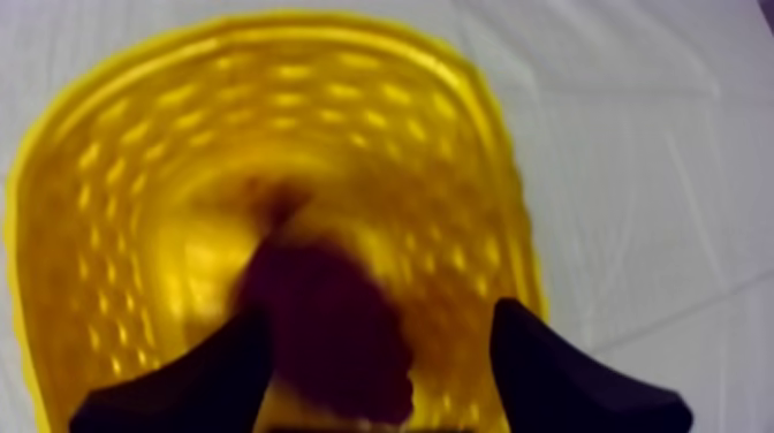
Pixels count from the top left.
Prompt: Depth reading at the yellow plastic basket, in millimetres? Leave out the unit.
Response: 183

